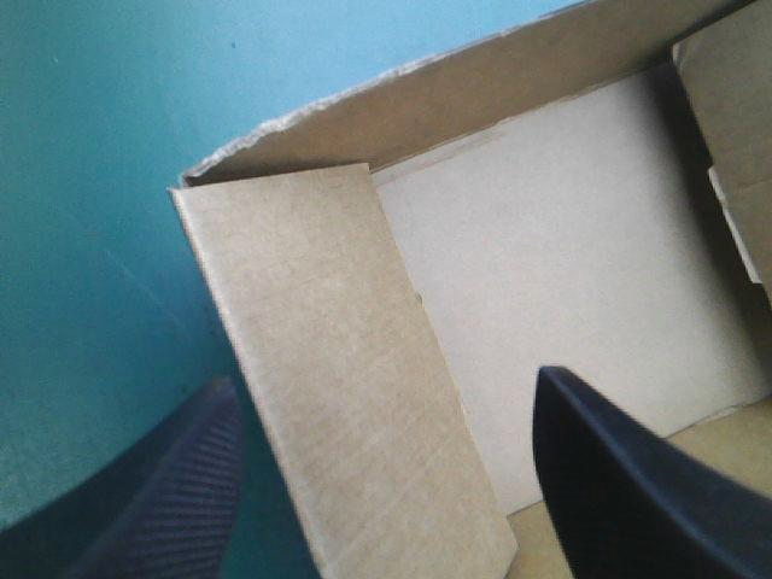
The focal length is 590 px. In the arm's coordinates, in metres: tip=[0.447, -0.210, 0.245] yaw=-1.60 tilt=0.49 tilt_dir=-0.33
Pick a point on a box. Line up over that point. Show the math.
Box: pixel (495, 211)
Spot straight below the gripper: (333, 362)
Offset right in the image: about 0.081 m
Offset up in the image: about 0.070 m
Image right, in the arm's axes = (cos(yaw), sin(yaw)) = (cos(-1.60), sin(-1.60)) = (-0.029, -1.000)
Image up, in the arm's axes = (-sin(yaw), cos(yaw)) = (1.000, -0.029)
Move = offset right * image right + offset up * image up = 0.081 * (-0.029, -1.000) + 0.070 * (1.000, -0.029) = (0.068, -0.083) m
Target = tip + move = (0.447, -0.210) + (0.068, -0.083) = (0.515, -0.293) m
Distance to move = sqrt(0.068^2 + (-0.083)^2) = 0.107 m
Lined up already (within 0.02 m)? 0.107 >= 0.02, so no
